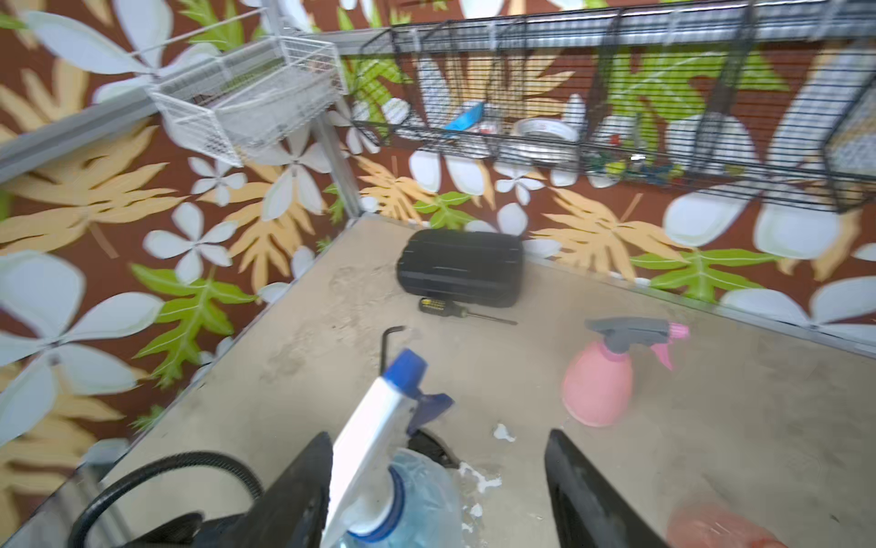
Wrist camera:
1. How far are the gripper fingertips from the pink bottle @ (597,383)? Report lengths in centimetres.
36.2 centimetres.
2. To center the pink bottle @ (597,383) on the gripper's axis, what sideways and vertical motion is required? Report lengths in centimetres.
Right: 20.0 centimetres, down: 19.9 centimetres.
